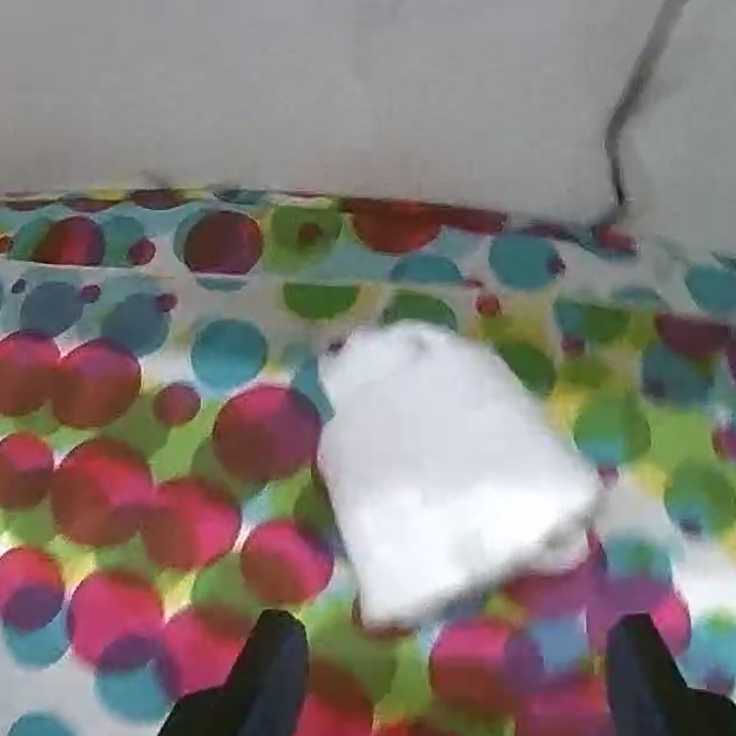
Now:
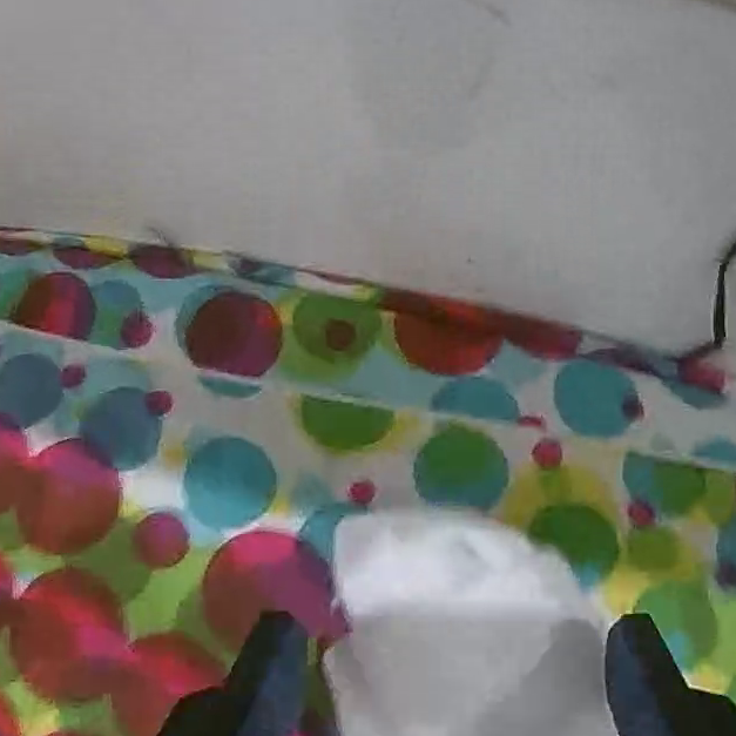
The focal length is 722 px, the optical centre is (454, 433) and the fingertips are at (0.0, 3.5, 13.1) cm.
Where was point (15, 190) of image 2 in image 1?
[23, 161]
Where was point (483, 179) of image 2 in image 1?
[409, 93]
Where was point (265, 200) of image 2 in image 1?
[241, 139]
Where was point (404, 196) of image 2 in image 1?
[353, 121]
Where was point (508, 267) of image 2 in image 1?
[440, 164]
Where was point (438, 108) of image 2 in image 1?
[370, 45]
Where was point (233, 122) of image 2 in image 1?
[210, 74]
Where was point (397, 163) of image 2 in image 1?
[344, 95]
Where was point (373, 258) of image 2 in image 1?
[333, 175]
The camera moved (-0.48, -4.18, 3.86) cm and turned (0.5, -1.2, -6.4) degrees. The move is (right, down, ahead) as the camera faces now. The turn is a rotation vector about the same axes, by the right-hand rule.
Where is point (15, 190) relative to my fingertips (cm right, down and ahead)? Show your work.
Same point in image 1: (23, 161)
Lens distortion: too large to triangulate
Depth ≈ 18.8 cm
Right of the camera ≈ -13.8 cm
Down from the camera ≈ -7.7 cm
From the fingertips = (right, down, depth) - fingertips = (-13.8, -7.7, 18.8) - (0.0, 3.5, 13.1) = (-13.8, -11.2, 5.7) cm
Is that point where the fingertips would close? no
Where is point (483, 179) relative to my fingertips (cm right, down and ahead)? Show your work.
Same point in image 1: (409, 93)
Lens distortion: too large to triangulate
Depth ≈ 16.2 cm
Right of the camera ≈ 0.7 cm
Down from the camera ≈ -6.0 cm
From the fingertips = (right, down, depth) - fingertips = (0.7, -6.0, 16.2) - (0.0, 3.5, 13.1) = (0.7, -9.5, 3.1) cm
Is that point where the fingertips would close? no
